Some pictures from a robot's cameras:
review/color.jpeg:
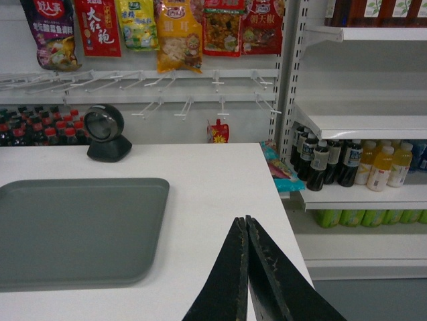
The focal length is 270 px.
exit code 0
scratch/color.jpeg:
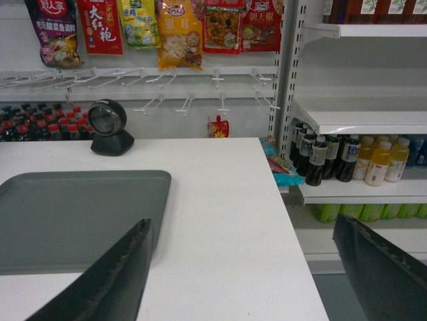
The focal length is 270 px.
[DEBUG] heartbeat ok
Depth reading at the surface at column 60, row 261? 399 millimetres.
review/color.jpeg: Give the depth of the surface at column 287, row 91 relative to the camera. 1133 millimetres.
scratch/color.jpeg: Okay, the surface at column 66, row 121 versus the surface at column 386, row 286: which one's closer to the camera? The surface at column 386, row 286.
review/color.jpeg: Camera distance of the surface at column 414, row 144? 1100 millimetres.
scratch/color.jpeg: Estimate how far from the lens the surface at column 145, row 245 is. 89 millimetres.
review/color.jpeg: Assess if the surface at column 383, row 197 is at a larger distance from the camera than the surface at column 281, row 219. Yep.
